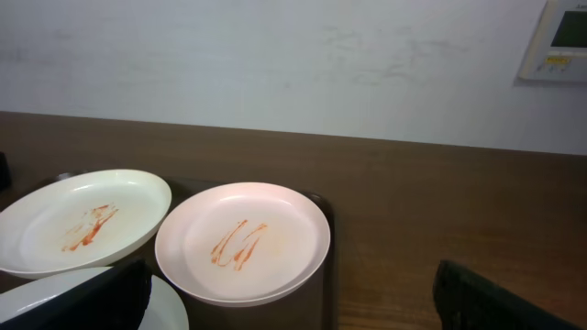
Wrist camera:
Q1. Which has the larger depth value, the point at (261, 152) or the brown tray near (310, 295)?
A1. the point at (261, 152)

Q2. Which has the larger depth value, the point at (67, 227) or the point at (48, 179)?
A2. the point at (48, 179)

Q3. Which has the larger depth value, the point at (51, 259) or the point at (17, 69)?
A3. the point at (17, 69)

